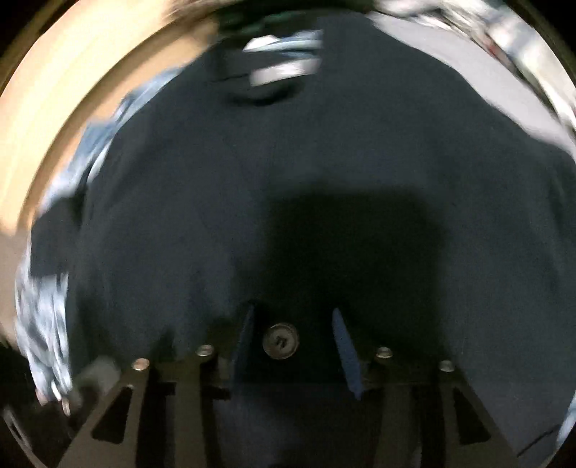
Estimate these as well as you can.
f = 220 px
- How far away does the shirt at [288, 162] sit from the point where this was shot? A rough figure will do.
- 13 centimetres
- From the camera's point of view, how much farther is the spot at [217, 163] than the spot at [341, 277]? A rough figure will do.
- 3 centimetres
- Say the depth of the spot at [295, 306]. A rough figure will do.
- 11 centimetres
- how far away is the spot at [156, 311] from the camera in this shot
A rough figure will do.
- 12 centimetres
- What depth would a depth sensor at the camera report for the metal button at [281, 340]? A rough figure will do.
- 11 centimetres
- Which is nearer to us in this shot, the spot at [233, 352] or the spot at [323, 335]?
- The spot at [233, 352]
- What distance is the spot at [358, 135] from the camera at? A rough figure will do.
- 12 centimetres
